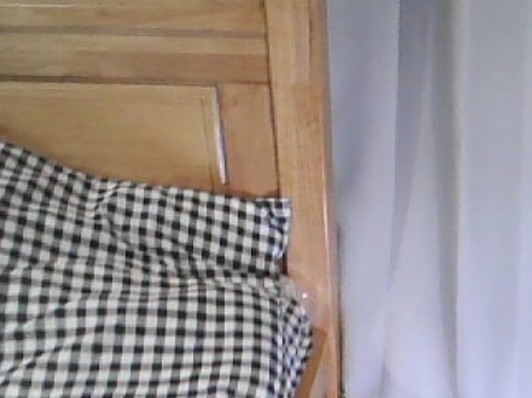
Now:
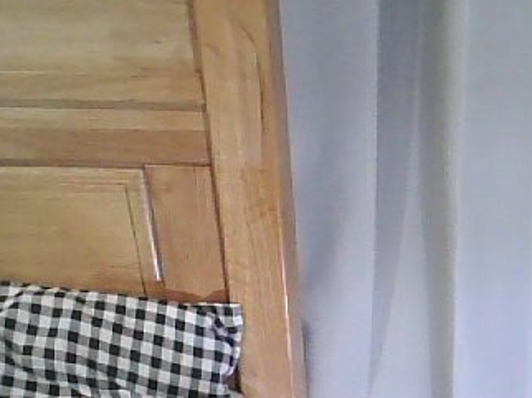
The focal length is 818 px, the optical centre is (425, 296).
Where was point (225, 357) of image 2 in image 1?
[276, 242]
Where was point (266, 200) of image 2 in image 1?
[312, 112]
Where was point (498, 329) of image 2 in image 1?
[495, 229]
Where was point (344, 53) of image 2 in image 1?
[372, 0]
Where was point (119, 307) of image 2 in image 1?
[194, 200]
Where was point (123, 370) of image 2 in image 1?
[197, 247]
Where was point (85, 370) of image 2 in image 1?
[169, 245]
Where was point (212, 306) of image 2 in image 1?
[266, 201]
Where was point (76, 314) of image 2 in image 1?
[162, 203]
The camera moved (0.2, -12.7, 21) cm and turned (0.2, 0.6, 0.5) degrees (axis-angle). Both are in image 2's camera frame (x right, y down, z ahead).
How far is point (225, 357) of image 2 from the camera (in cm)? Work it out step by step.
In image 1: (276, 242)
Lens distortion: small
Without the rotation = (276, 242) rotated by (-0.2, -0.6, -0.5) degrees = (267, 246)
Parallax in y = 246 - 357 = -111 px
Pixels from centre = 246 - 296 = -50 px
Depth = (focal length * move down - pixels from centre * move ahead) / parallax = (818 * (-12.7) - (-50) * 21) / (-111) = (-10388.6 - (-1050)) / (-111) = -9338.6 / (-111) = 84.1 cm
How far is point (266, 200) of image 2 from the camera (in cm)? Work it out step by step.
In image 1: (312, 112)
Lens distortion: small
Without the rotation = (312, 112) rotated by (-0.2, -0.6, -0.5) degrees = (302, 116)
Parallax in y = 116 - 200 = -84 px
Pixels from centre = 116 - 296 = -180 px
Depth = (focal length * move down - pixels from centre * move ahead) / parallax = (818 * (-12.7) - (-180) * 21) / (-84) = (-10388.6 - (-3780)) / (-84) = -6608.6 / (-84) = 78.7 cm
